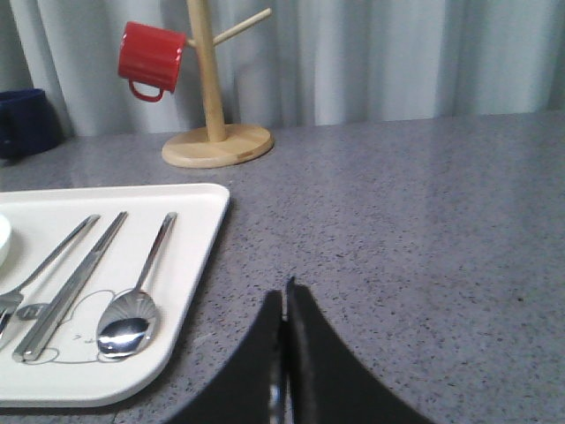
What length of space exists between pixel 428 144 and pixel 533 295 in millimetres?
297

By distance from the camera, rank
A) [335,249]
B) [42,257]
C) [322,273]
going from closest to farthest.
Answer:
[322,273] < [335,249] < [42,257]

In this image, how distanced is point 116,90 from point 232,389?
693 millimetres

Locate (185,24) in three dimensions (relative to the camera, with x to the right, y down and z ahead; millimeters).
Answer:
(-135, -255, 629)

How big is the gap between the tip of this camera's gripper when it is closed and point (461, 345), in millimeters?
177

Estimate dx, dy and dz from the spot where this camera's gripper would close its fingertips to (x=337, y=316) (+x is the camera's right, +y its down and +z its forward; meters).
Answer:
(0.035, 0.042, 0.166)

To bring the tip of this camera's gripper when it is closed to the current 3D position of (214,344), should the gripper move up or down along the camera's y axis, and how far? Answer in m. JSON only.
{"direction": "down", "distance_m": 0.056}

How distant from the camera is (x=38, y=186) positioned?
1.719 ft

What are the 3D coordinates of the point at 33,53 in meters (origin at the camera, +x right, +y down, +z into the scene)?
(-0.368, -0.222, 0.658)

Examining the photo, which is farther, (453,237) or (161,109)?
(161,109)

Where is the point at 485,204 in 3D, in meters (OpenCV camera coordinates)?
(0.189, 0.002, 0.401)

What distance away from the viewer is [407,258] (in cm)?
33.4

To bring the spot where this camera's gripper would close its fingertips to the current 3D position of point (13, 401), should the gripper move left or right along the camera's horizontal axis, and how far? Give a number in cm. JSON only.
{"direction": "left", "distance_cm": 14.2}

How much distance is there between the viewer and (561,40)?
591 mm

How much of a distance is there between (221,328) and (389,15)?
0.49 metres

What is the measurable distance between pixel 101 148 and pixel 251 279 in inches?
16.38

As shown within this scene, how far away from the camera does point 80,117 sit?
0.69 metres

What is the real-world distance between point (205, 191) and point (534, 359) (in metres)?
0.32

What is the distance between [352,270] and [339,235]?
5.2 centimetres

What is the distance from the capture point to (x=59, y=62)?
0.66 m

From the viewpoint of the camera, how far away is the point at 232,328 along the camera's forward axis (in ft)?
0.92

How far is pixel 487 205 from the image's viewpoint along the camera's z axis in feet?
1.31

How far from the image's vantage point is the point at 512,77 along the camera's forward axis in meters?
0.62

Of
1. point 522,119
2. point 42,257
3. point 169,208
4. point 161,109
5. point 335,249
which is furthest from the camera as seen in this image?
point 161,109

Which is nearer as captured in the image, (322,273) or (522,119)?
(322,273)

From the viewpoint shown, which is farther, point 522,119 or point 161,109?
point 161,109

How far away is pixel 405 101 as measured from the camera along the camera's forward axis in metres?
0.64
